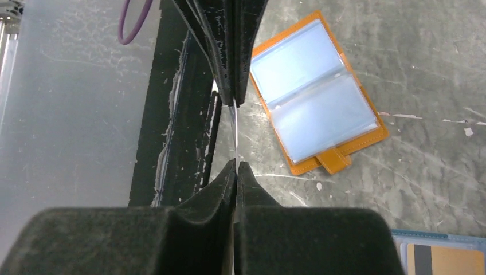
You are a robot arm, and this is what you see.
### the card holder at (x=326, y=121), width
Report lengths in centimetres. A rough figure will do.
10

### In the real world, how long is the card holder at (x=326, y=121)? Report lengths in centimetres. A rough figure will do.
17

### Please report the distance between the lens and the card holder at (x=326, y=121). Report lengths in centimetres. A rough figure will do.
26

### i need the depth for the tan credit card at (x=432, y=260)
Report lengths in centimetres. A rough figure will do.
21

